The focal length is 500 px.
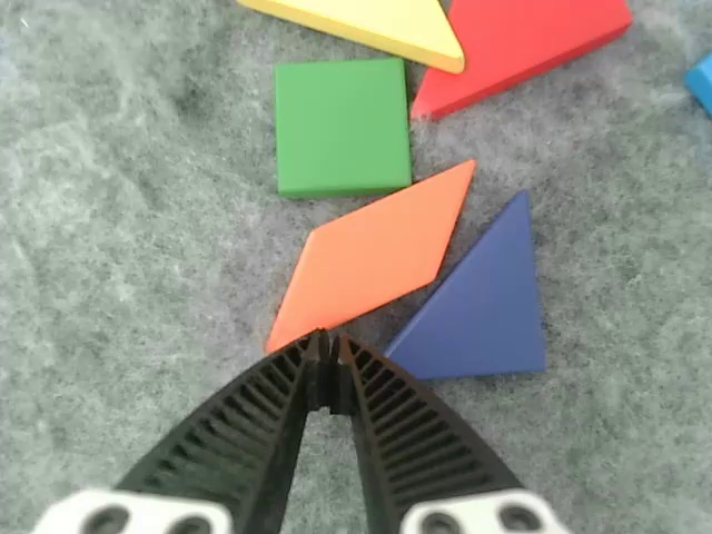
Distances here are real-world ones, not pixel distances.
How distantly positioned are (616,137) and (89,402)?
0.166 metres

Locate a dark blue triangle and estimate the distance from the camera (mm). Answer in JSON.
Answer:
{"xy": [481, 302], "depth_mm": 133}

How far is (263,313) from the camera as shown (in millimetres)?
140

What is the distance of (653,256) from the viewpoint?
14.5cm

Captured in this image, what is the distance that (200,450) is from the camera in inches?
3.34

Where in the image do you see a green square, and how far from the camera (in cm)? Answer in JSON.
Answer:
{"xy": [342, 125], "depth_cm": 13.9}

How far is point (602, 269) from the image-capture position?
5.68 inches

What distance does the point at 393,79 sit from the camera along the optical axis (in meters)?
0.139

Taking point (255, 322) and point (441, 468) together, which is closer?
point (441, 468)

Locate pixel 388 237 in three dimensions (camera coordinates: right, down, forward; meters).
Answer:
(0.010, -0.007, 0.134)

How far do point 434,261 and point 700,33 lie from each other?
0.109 meters

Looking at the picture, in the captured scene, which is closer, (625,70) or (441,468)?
(441,468)

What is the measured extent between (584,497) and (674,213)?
8.4 cm

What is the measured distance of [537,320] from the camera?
132 mm

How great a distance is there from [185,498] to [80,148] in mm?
107

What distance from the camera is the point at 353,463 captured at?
0.454 feet

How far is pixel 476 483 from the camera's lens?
8.1 cm

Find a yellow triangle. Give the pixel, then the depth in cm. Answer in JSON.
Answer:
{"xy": [367, 22], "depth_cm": 13.8}

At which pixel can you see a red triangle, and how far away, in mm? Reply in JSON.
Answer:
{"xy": [517, 42], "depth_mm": 140}

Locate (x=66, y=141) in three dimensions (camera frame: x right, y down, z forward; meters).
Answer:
(-0.079, -0.034, 0.142)
